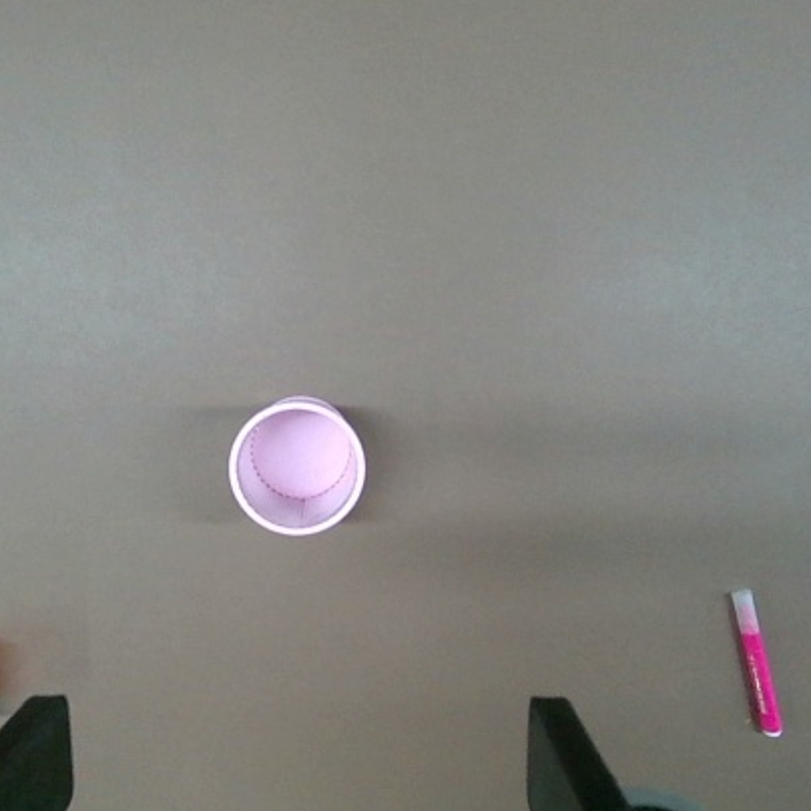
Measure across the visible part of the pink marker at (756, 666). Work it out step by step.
Real size ≈ 12.8 cm
Endpoints: (740, 591), (772, 734)
Apparent size = √((772 − 740)² + (734 − 591)²) = 147 px
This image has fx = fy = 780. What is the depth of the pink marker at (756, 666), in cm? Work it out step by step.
Depth = focal length × real size ÷ apparent size = 780 × 12.8 ÷ 147 = 67.9 cm
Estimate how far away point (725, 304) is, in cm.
61.0
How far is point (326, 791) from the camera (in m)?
0.657
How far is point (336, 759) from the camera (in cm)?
65.3
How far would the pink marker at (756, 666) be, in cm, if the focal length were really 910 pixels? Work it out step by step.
Depth = focal length × real size ÷ apparent size = 910 × 12.8 ÷ 147 = 79.2 cm
